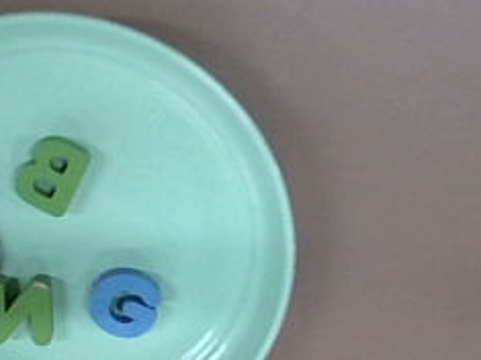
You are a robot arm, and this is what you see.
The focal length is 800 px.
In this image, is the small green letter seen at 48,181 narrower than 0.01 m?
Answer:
Nope
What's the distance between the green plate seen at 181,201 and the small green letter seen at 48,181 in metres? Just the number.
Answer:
0.057
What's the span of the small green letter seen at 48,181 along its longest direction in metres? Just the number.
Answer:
0.031
